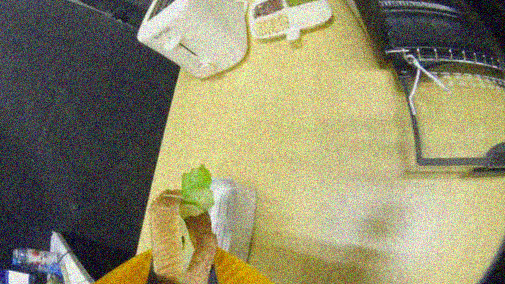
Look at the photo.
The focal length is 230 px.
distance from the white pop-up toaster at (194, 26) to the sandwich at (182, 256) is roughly 0.390 m
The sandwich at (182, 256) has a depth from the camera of 0.100 m.
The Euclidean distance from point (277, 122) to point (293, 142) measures 0.049 m.
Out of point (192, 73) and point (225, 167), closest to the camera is point (225, 167).
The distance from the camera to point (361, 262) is 0.222 m.
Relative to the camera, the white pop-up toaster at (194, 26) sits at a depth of 0.345 m.
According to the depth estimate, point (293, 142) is 0.340 m from the camera.
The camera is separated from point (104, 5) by 0.515 m.
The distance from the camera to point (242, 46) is 0.436 m.
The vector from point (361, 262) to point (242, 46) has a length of 0.462 m.
